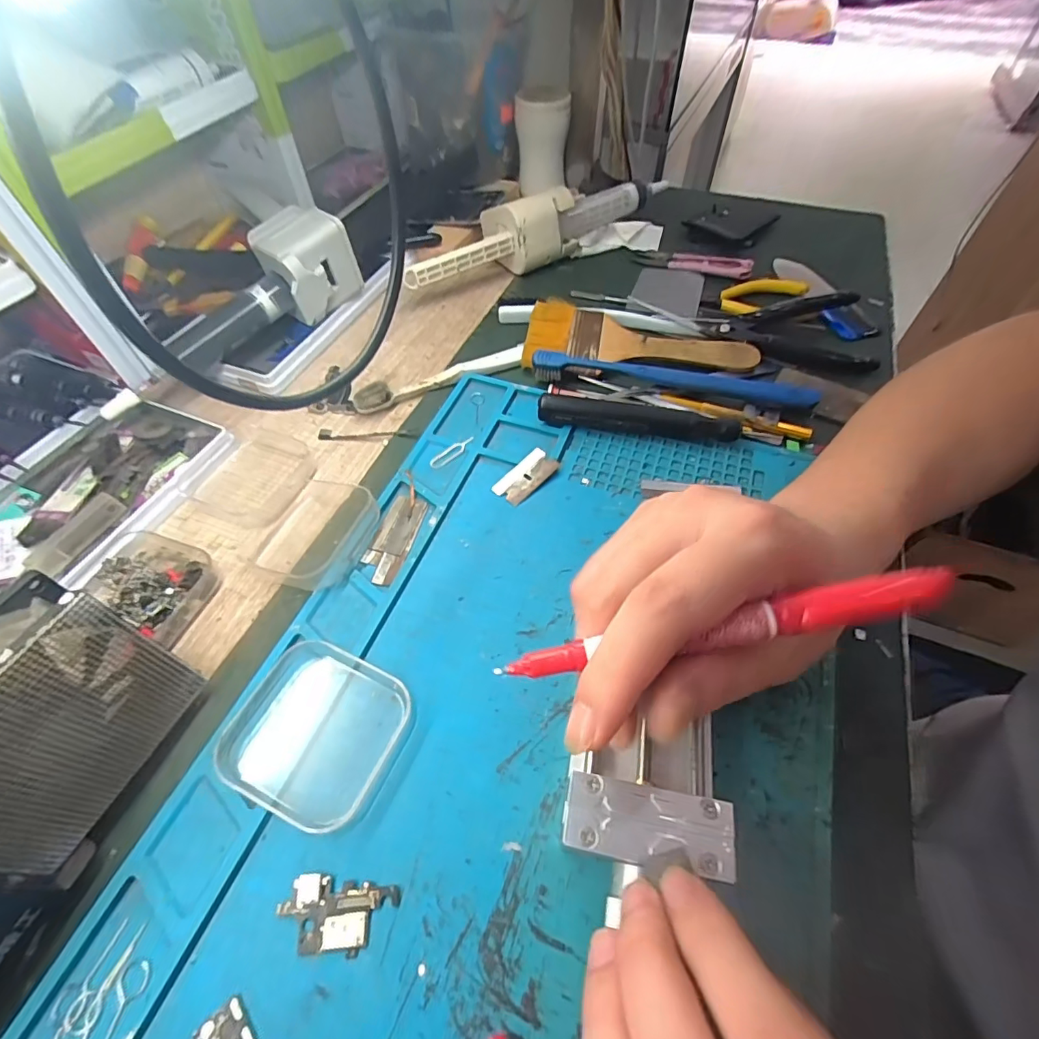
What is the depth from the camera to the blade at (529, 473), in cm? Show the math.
Edge pixels: (497, 496), (546, 452)
Real size across the view ≈ 3.9 cm
Size in the image = √((546 - 497)² + (496 - 452)²) = 66 px
Focal length ≈ 500 px
Distance = focal length × real size / size in the image = 500 × 3.9 / 66 = 29.5 cm
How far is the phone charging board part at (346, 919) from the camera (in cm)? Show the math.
Edge pixels: (277, 906), (397, 906)
Real size across the view ≈ 4.3 cm
Size in the image = 397 - 277 = 120 px
Distance = focal length × real size / size in the image = 500 × 4.3 / 120 = 17.9 cm
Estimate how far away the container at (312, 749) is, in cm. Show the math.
Edge pixels: (361, 660), (269, 812)
Real size across the view ≈ 7.5 cm
Size in the image = √((361 - 269)² + (812 - 660)²) = 178 px
Distance = focal length × real size / size in the image = 500 × 7.5 / 178 = 21.1 cm
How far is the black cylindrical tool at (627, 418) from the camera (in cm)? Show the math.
Edge pixels: (537, 407), (741, 430)
Real size across the view ≈ 12.8 cm
Size in the image = √((741 - 537)² + (430 - 407)²) = 205 px
Distance = focal length × real size / size in the image = 500 × 12.8 / 205 = 31.2 cm
